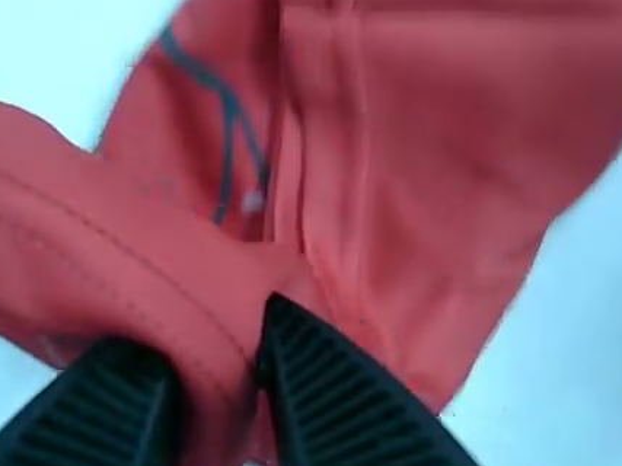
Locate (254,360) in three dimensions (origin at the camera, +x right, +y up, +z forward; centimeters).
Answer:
(-1.0, -2.3, 12.1)

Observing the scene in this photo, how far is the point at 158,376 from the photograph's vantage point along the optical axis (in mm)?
103

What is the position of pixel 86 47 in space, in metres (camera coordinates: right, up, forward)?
(-0.057, 0.047, 0.163)

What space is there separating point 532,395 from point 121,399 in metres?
0.146

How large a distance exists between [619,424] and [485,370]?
45 millimetres

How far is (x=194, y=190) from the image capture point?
171 mm

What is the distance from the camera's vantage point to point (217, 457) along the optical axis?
0.124 m

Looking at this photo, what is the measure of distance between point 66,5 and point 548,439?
0.611ft

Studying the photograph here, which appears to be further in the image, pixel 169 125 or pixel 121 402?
pixel 169 125

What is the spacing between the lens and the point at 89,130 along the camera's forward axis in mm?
170

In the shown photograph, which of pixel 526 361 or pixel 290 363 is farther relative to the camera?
pixel 526 361

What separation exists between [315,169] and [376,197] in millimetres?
18

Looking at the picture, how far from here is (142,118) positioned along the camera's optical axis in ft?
0.542

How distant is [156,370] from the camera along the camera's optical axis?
0.342ft

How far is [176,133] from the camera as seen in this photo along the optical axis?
16.7 centimetres

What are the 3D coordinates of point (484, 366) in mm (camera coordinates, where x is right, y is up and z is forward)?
(50, -39, 203)

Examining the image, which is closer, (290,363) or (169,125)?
(290,363)

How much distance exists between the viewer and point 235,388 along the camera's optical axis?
4.56 inches

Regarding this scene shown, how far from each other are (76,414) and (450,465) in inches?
1.97

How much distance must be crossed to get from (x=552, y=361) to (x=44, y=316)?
0.150m

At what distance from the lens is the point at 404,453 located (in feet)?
0.285
